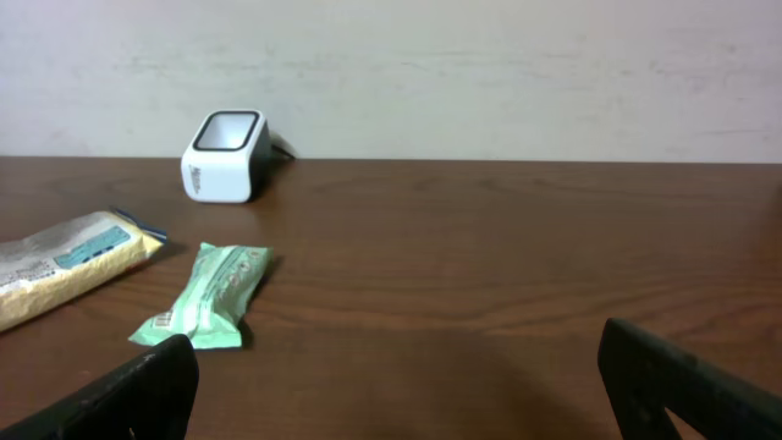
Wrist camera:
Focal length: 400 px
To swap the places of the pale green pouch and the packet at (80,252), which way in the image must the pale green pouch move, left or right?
left

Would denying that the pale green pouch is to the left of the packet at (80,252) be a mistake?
no

